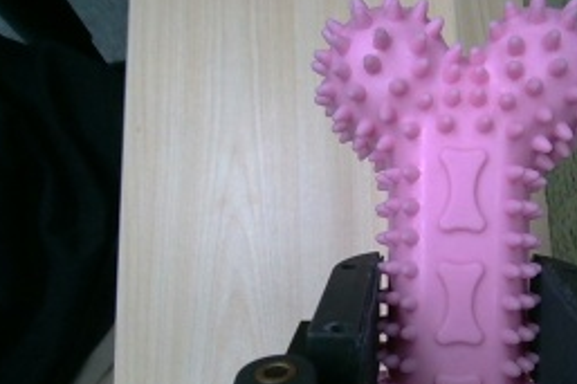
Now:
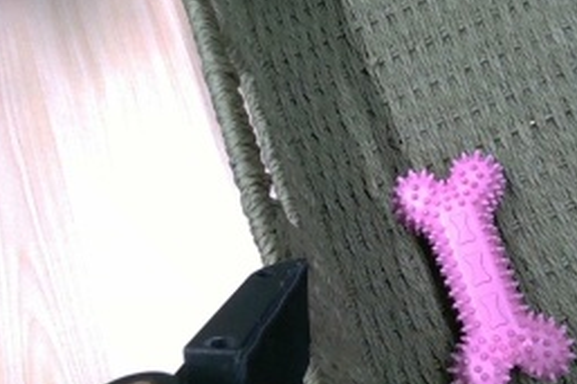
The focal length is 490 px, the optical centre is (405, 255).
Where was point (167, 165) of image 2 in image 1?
hidden
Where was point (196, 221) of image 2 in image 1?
hidden
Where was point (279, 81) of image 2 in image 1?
hidden
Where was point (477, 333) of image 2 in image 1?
out of view
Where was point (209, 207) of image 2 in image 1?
hidden
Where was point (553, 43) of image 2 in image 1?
out of view
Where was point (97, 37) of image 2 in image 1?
out of view
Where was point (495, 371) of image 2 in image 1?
out of view
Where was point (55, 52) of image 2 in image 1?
out of view
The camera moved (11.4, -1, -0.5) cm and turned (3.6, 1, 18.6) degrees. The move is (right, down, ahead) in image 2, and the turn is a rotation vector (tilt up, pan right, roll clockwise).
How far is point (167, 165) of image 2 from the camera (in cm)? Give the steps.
Match in image 1: hidden, so can't triangulate
Estimated depth ≈ 29.3 cm
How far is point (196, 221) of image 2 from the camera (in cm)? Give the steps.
Match in image 1: hidden, so can't triangulate
Estimated depth ≈ 28.3 cm
